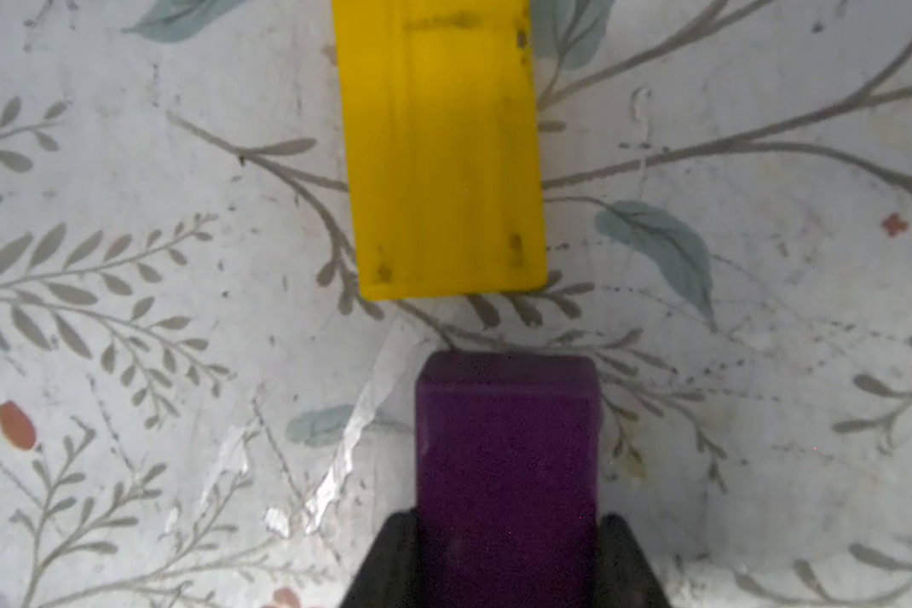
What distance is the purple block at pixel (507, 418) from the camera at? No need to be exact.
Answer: Its depth is about 9 centimeters.
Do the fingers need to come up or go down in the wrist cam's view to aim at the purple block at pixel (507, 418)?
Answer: Head up to aim at the purple block at pixel (507, 418).
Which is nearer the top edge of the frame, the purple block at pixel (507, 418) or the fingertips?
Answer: The purple block at pixel (507, 418) is nearer the top of the frame than the fingertips.
